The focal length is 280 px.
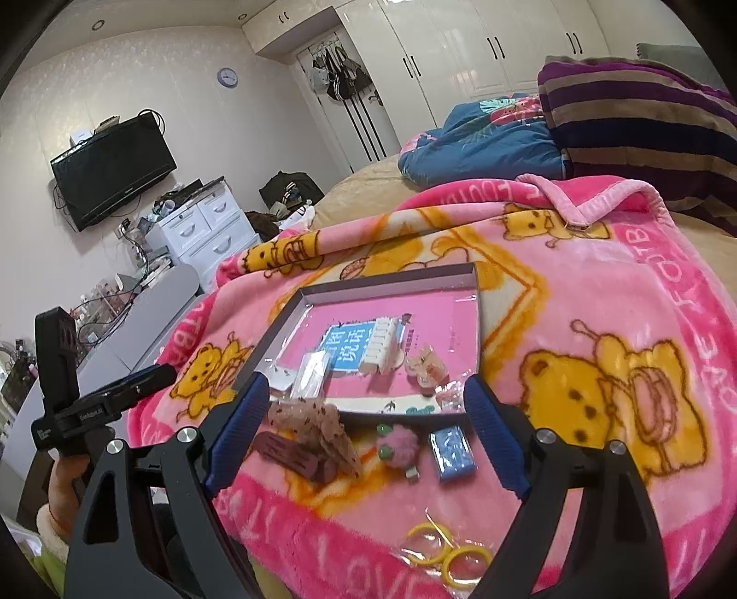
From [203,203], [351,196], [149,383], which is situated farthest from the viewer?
[203,203]

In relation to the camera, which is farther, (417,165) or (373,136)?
(373,136)

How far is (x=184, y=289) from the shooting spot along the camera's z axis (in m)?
1.187

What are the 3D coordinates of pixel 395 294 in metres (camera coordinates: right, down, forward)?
(0.044, -0.015, 0.434)

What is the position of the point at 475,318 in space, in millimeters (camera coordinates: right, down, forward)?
(134, 17, 334)

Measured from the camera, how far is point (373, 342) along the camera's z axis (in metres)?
0.316

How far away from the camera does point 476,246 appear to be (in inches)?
17.90

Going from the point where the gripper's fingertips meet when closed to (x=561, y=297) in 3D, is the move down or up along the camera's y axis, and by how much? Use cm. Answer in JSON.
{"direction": "up", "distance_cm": 4.5}

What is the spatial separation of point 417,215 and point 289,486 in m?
0.495

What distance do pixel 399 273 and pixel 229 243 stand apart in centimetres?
141.9

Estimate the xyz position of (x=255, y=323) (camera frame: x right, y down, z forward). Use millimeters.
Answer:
(-218, 38, 526)

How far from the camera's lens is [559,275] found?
0.317 meters

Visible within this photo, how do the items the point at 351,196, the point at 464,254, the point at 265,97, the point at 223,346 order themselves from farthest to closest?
the point at 265,97 > the point at 351,196 > the point at 223,346 > the point at 464,254

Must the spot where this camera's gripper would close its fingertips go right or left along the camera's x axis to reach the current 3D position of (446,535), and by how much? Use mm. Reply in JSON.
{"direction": "right", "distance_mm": 57}

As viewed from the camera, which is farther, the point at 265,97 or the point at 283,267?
the point at 265,97

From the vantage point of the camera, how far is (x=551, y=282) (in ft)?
1.040

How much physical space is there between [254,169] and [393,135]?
5.269 ft

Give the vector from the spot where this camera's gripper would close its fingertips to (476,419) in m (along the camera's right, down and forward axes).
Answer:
(0.042, 0.008, -0.031)

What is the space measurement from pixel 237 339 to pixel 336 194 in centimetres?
91.3

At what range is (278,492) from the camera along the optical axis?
0.242m

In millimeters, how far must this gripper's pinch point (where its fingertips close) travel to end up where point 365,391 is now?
189

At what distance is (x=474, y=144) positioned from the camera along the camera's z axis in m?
0.567

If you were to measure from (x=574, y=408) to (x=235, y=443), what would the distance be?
261 millimetres

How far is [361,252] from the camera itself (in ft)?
1.963

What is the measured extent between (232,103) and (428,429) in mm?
2728

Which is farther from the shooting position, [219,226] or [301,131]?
[301,131]

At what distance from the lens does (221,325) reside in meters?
0.566
